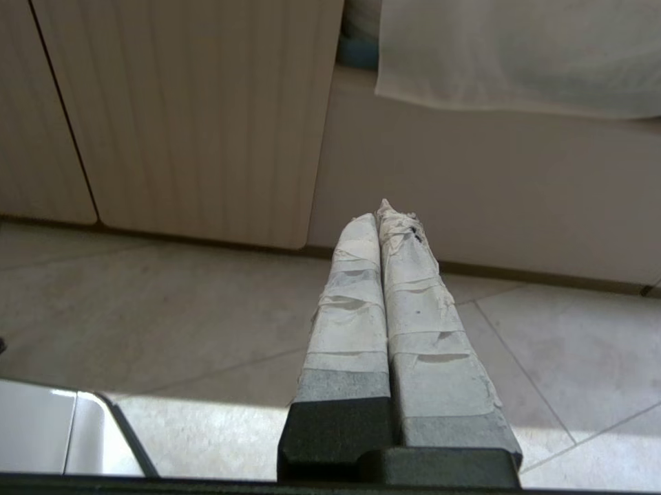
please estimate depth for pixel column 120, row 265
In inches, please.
35.9

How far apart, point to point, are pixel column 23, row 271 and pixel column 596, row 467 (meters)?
1.121

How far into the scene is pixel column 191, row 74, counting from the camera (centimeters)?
66.8

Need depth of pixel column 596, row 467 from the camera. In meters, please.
0.755

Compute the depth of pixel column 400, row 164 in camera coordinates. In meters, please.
0.795

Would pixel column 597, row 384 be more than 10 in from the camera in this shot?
yes

